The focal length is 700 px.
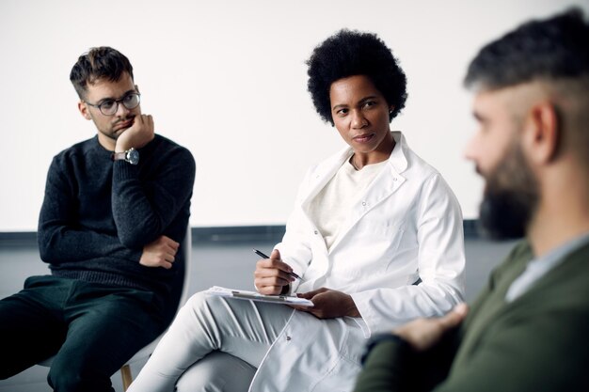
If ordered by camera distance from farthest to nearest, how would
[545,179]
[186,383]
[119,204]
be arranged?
[119,204] → [186,383] → [545,179]

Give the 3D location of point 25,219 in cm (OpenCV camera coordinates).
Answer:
(-271, 24, 708)

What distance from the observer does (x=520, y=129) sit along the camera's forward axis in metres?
1.09

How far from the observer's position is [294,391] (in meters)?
2.05

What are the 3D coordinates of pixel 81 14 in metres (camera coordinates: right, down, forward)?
(-2.13, -1.81, 7.01)

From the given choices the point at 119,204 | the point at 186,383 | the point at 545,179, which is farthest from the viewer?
the point at 119,204

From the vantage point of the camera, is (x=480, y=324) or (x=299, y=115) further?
(x=299, y=115)

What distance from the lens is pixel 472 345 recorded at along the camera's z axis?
3.57 ft

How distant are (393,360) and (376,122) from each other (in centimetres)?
139

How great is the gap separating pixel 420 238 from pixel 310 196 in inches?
18.5

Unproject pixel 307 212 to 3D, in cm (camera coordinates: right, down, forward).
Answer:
(5, 6, 253)

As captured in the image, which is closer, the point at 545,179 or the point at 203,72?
the point at 545,179

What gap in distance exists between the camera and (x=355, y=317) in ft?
7.02

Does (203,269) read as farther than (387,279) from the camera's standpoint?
Yes

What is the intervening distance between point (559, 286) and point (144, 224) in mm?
1813

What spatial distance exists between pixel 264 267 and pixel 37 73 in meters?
5.54

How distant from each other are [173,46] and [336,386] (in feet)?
18.6

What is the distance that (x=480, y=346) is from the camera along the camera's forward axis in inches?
41.3

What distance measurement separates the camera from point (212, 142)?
727 cm

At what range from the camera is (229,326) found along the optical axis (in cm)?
204

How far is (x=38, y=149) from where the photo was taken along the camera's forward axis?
7.02m

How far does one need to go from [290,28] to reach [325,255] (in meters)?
5.36

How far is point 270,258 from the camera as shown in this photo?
2225 mm
